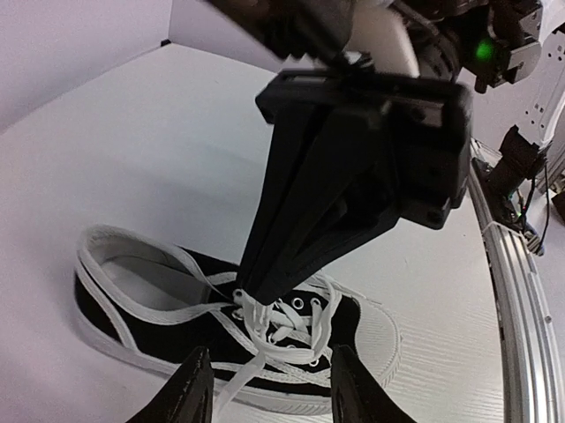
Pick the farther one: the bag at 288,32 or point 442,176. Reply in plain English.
I can't find the bag in this picture.

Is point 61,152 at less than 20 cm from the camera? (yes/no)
no

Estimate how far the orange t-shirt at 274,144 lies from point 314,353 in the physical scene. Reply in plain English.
I don't see any orange t-shirt in this image.

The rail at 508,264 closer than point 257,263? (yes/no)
no

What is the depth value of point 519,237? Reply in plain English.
Close to 40.3 cm.

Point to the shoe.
168,330

